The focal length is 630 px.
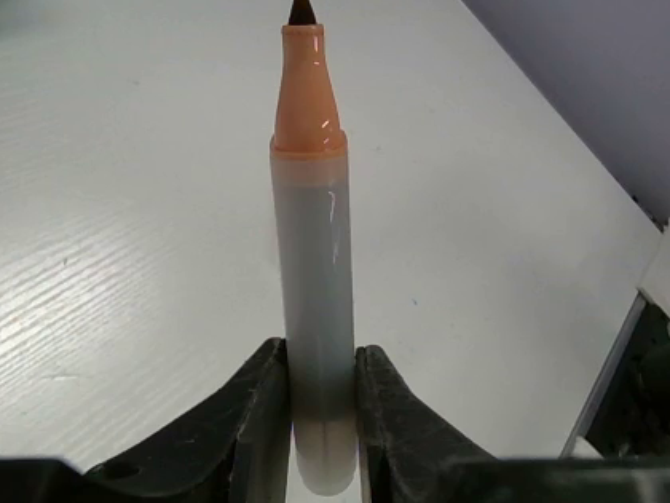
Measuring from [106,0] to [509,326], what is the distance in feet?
1.119

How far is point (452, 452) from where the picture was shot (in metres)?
0.080

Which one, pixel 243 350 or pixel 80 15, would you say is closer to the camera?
pixel 243 350

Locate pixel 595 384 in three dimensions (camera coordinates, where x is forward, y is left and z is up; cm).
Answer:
(46.1, -19.7, -10.0)

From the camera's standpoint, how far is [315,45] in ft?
0.358

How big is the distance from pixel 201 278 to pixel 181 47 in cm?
17.1

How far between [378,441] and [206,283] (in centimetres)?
25.2

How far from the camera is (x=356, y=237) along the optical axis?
40.4 cm

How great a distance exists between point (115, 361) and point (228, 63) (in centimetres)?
23.1

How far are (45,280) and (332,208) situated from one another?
0.704ft

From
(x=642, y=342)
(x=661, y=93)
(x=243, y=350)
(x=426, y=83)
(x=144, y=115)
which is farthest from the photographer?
(x=661, y=93)

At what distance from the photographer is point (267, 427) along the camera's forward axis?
0.091 metres

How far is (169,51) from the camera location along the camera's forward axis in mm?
403

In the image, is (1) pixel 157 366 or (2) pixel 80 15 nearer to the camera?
(1) pixel 157 366

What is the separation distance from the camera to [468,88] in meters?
0.588

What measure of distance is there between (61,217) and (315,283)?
227 mm

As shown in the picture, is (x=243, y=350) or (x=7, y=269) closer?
(x=7, y=269)

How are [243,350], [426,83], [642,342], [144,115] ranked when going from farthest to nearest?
[426,83] → [642,342] → [144,115] → [243,350]

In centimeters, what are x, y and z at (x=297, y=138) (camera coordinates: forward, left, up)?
(10.9, 0.6, 1.9)

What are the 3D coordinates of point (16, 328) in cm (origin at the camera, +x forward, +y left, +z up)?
(26.5, 13.5, -3.3)

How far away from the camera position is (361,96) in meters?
0.489

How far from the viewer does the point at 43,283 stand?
0.281 meters

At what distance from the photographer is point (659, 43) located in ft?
2.085
